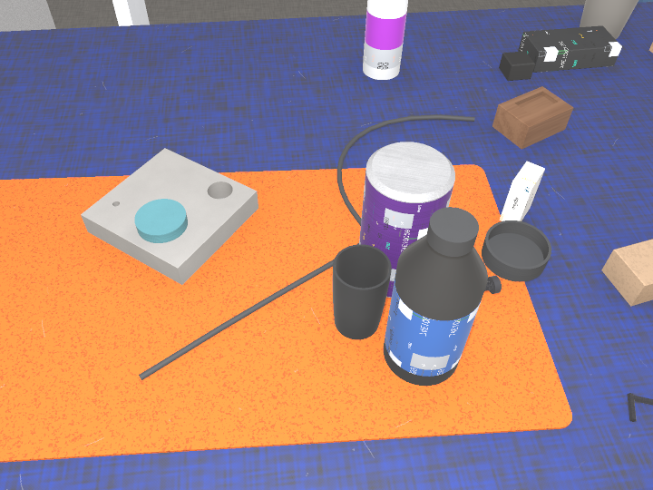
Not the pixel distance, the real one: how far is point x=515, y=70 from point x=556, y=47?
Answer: 63 mm
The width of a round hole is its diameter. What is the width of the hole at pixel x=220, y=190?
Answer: 24 mm
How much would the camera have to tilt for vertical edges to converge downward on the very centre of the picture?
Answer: 41°
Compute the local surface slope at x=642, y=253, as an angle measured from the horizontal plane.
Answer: 0°
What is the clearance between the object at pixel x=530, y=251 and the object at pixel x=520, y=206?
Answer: 8 mm
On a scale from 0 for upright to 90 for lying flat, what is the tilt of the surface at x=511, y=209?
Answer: 0°
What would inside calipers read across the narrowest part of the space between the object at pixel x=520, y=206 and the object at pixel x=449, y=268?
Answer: 141 mm
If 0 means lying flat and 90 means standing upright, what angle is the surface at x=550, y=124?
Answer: 90°
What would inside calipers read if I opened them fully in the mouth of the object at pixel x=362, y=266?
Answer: 40 mm
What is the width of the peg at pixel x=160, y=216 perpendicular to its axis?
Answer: 44 mm
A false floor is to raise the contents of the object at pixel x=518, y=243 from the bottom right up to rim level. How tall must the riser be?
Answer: 14 mm
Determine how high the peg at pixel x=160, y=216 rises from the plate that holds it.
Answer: 10 mm
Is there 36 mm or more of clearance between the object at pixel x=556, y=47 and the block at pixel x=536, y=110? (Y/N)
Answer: Y
